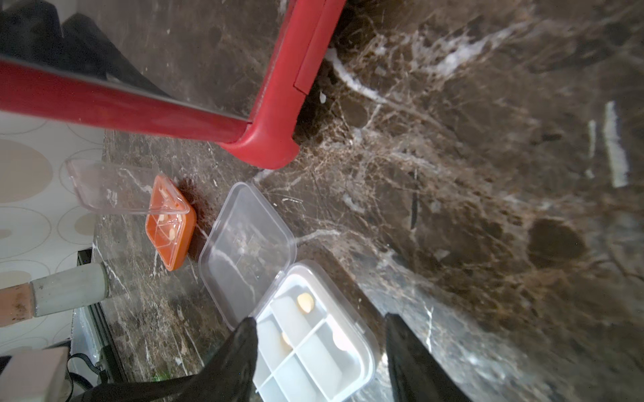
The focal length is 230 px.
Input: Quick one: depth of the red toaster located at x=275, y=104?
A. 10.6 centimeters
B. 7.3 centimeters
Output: A.
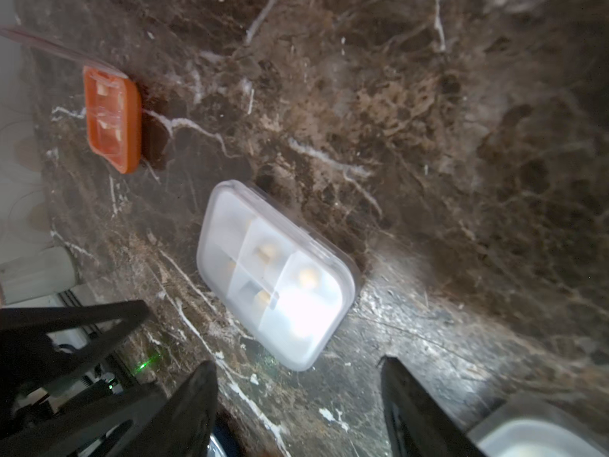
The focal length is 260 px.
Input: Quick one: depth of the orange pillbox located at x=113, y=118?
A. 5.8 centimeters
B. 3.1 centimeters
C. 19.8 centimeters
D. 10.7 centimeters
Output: C.
